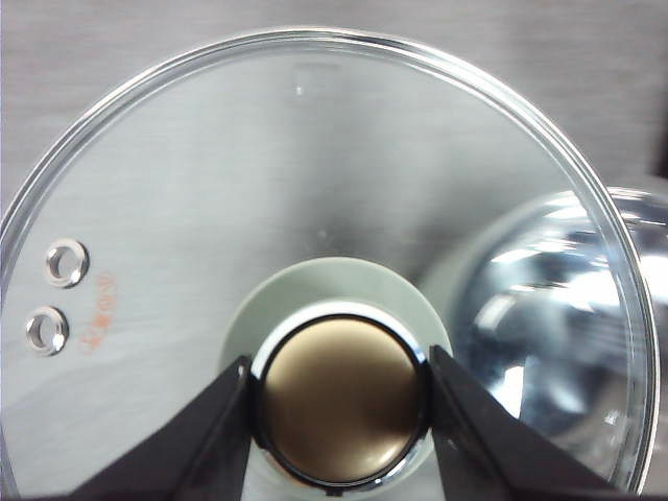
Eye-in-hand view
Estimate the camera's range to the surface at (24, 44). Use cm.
47.8 centimetres

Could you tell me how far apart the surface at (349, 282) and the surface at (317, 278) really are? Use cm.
0.9 centimetres

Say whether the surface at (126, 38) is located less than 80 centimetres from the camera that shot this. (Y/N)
Y

